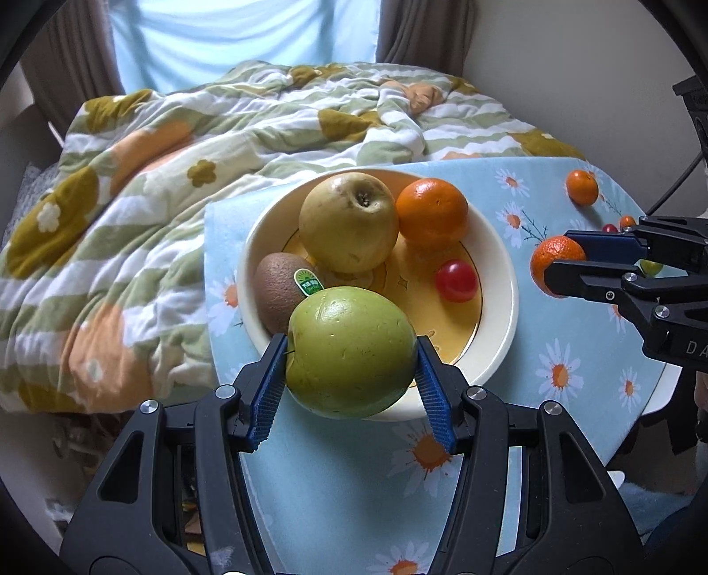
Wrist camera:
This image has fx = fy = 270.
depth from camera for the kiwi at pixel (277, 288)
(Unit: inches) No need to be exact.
The camera is 6 in from the kiwi at pixel (277, 288).
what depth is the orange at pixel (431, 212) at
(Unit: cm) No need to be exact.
Looks like 18 cm.
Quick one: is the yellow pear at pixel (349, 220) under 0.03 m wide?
nope
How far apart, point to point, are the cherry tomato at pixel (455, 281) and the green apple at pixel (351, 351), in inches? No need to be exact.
About 5 in, straight-line.
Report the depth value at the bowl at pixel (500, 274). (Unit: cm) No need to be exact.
Close to 19 cm.
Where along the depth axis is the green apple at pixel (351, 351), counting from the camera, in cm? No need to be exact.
About 8 cm.
